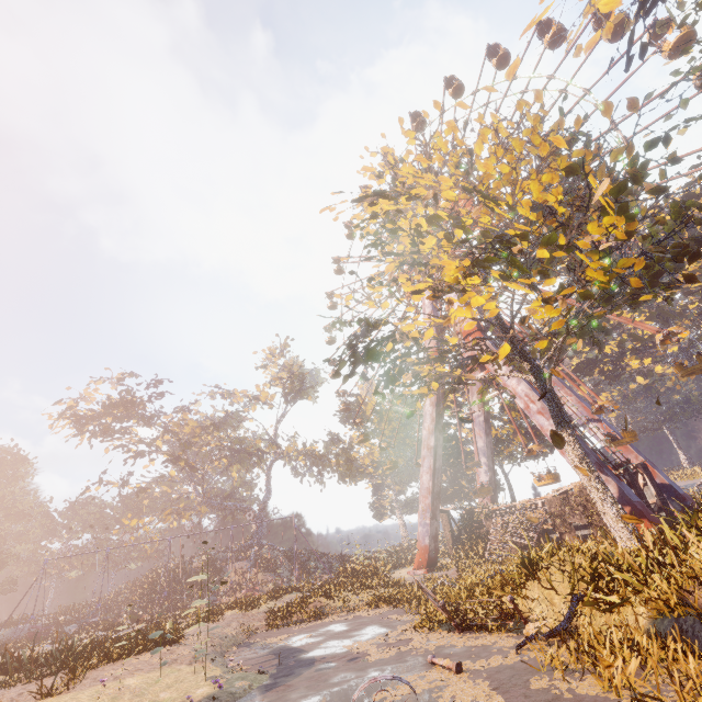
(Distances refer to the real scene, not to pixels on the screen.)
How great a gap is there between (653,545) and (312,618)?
46.4 feet

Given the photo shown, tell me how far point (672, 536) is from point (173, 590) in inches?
1706

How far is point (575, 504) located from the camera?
834 inches

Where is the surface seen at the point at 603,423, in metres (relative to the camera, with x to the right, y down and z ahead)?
(18.05, 5.21, 25.06)

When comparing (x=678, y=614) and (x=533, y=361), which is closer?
(x=678, y=614)

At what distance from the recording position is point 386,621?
13594 millimetres

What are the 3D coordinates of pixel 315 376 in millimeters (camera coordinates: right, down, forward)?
(-6414, 4638, 63156)

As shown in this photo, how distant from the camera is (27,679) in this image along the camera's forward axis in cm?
1116

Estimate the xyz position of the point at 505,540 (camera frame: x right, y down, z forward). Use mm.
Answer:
(9762, 11986, 22234)

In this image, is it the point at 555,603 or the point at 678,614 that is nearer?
the point at 678,614

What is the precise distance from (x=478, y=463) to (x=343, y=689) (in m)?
24.0

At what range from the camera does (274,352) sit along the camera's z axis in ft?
199

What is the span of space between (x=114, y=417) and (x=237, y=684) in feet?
146

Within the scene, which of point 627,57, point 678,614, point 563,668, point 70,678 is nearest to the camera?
point 563,668

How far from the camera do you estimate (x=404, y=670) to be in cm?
796

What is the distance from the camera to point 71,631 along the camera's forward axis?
109 feet

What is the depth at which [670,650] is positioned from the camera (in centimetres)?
572

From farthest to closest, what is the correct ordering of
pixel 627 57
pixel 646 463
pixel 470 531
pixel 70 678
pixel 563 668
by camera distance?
pixel 470 531 > pixel 646 463 > pixel 627 57 > pixel 70 678 > pixel 563 668

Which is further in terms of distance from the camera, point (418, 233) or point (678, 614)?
point (418, 233)

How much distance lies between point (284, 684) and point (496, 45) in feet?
165

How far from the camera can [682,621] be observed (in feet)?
21.4

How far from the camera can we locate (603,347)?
15570 mm

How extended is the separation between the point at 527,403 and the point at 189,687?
21.0 metres
